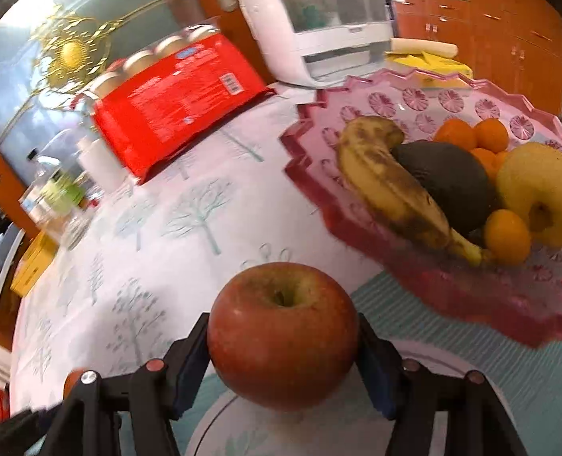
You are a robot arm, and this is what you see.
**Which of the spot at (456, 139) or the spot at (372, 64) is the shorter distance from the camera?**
the spot at (456, 139)

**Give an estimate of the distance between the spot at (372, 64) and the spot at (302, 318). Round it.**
approximately 52 cm

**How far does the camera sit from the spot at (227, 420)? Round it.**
approximately 11 cm

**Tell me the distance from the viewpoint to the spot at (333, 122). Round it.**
approximately 18 cm

